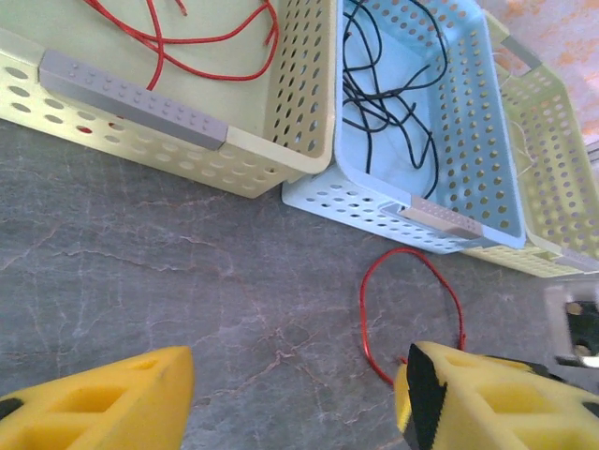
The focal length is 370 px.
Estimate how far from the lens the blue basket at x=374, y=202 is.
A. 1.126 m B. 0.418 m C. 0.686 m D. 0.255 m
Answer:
D. 0.255 m
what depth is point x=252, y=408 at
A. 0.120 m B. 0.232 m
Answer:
B. 0.232 m
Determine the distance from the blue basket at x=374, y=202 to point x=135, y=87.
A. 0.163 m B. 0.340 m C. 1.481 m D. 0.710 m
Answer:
A. 0.163 m
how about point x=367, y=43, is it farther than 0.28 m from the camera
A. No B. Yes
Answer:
B. Yes
